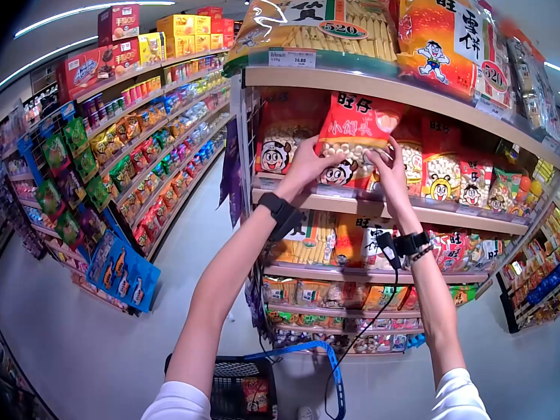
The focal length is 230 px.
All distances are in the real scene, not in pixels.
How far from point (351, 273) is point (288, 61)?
615 mm

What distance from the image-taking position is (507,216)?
0.427 m

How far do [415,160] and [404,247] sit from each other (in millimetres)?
235

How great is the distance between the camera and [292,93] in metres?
0.505

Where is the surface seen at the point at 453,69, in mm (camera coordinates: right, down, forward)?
(303, -269, 274)

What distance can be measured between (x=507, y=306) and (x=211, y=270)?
96.36 inches

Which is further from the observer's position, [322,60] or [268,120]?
[268,120]

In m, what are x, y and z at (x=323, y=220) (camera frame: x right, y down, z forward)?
(0.122, 0.030, 0.651)

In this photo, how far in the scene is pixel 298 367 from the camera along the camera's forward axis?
120.1 cm

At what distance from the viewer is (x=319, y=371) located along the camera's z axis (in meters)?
1.202

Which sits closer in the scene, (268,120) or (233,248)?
(233,248)

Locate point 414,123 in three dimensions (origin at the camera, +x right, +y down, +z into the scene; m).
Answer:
(0.311, -0.213, 0.456)

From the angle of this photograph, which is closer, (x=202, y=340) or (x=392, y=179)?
(x=202, y=340)

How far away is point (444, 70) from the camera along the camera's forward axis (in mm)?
279

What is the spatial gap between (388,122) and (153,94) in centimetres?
194.5

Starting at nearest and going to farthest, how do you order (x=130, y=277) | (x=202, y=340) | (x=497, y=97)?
(x=202, y=340) → (x=497, y=97) → (x=130, y=277)

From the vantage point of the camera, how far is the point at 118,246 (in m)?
1.311

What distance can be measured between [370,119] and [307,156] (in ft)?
0.448

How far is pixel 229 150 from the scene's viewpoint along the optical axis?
0.446m

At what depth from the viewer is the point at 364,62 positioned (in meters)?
0.343

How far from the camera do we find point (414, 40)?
28.2 centimetres

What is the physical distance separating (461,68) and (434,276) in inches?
15.57

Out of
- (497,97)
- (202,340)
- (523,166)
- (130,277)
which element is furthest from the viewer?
(130,277)
